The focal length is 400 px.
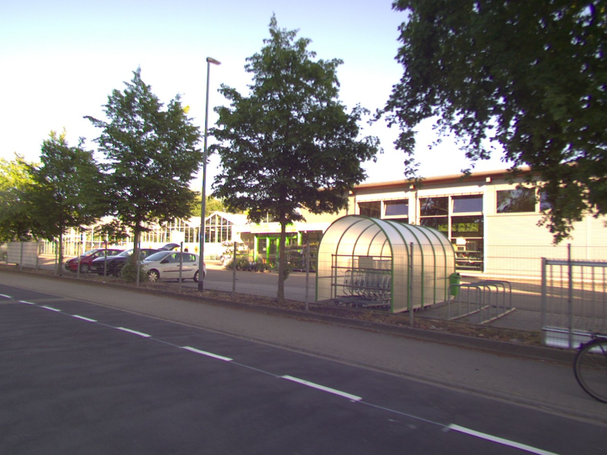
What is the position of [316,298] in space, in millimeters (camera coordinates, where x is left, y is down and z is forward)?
(-421, 2309, 13286)

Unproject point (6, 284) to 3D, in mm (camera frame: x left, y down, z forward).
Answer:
(12589, 2360, 15915)

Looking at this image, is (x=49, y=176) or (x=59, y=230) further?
(x=59, y=230)

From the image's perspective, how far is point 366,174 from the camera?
10324 millimetres

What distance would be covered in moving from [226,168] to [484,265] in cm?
662

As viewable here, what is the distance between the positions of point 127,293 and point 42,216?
933cm

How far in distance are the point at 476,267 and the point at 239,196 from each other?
7.01 m

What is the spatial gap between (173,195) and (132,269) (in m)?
3.22

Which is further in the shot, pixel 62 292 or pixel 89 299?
pixel 62 292

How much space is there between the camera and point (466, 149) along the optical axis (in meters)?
7.55

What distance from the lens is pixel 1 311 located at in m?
8.47

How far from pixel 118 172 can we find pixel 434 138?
1223cm

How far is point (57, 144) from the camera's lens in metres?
19.3

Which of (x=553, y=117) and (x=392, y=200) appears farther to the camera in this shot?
(x=392, y=200)

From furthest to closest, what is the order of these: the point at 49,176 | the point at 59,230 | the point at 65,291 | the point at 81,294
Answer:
1. the point at 59,230
2. the point at 49,176
3. the point at 65,291
4. the point at 81,294

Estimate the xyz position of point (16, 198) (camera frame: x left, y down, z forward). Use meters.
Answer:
(16.97, -1.68, 22.26)

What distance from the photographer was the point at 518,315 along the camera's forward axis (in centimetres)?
1128

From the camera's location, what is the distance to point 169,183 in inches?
544

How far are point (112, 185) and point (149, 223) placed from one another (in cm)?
278

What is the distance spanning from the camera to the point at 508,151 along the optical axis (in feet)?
31.2

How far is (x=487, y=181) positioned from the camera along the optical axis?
26812mm

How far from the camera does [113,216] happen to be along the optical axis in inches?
611

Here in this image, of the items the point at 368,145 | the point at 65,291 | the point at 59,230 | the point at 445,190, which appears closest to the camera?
the point at 368,145
